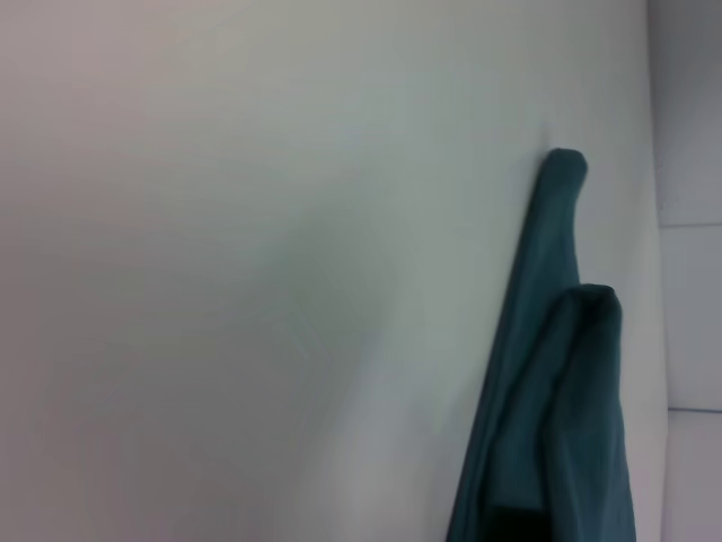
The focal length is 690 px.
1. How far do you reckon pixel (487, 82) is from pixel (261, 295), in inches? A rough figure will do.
approximately 6 in
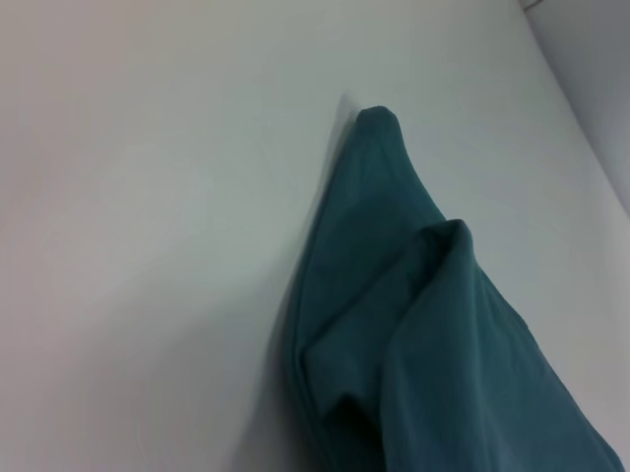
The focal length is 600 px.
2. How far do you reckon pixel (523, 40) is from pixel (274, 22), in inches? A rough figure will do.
approximately 24 in
